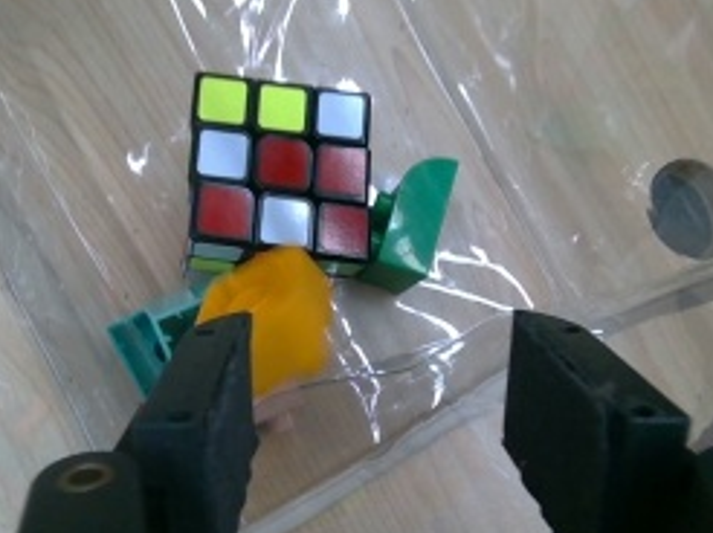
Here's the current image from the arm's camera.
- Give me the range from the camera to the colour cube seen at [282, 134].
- Around 0.195 meters.
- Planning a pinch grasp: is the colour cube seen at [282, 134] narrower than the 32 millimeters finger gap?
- No.
